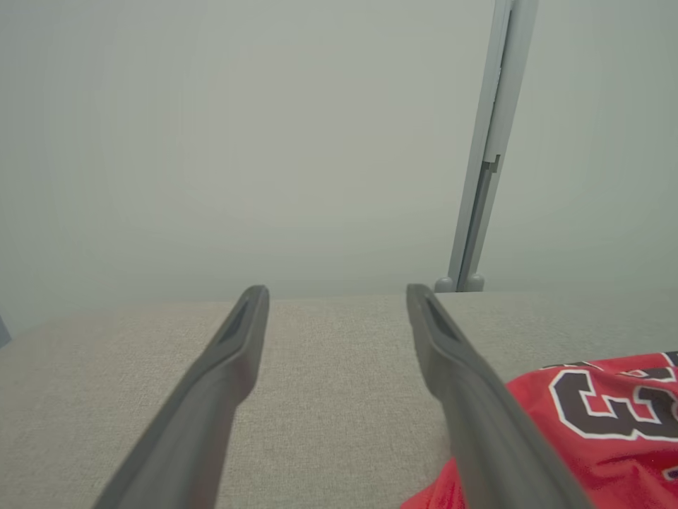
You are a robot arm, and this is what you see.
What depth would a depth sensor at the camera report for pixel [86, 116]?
0.553 metres
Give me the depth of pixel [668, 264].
0.820 metres
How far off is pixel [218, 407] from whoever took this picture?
0.068 metres
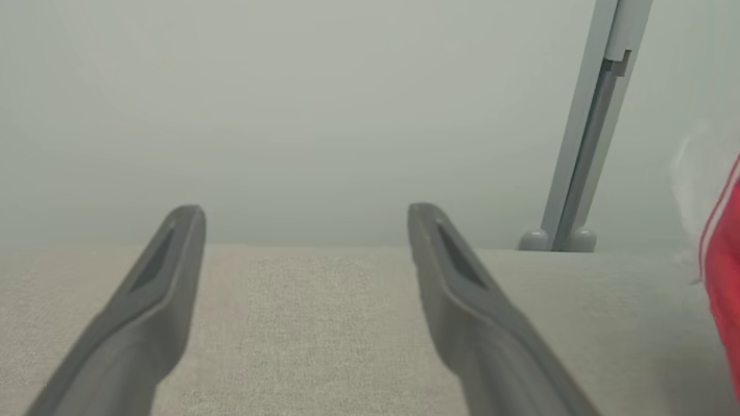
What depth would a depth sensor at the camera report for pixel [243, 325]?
0.327 metres
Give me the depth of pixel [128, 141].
0.624 metres
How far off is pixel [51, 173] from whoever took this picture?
0.624 metres
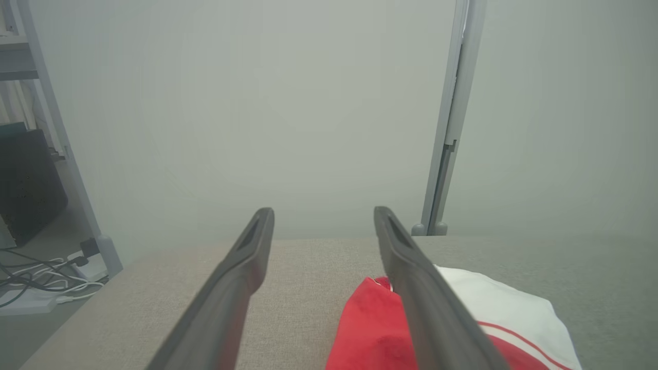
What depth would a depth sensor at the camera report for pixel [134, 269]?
0.406 metres
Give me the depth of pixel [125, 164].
0.637 metres
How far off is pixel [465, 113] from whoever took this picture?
0.679 metres
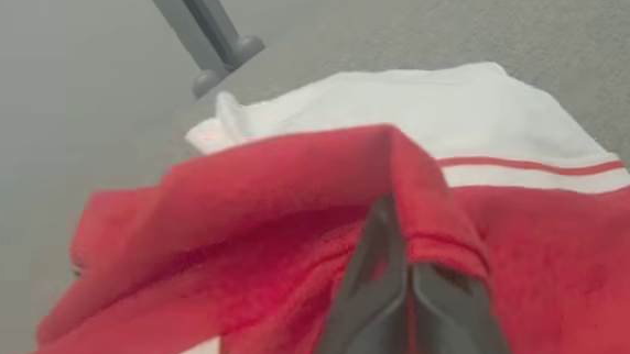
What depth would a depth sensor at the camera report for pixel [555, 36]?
0.291 metres
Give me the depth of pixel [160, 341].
0.116 metres
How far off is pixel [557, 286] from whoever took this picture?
0.145 metres
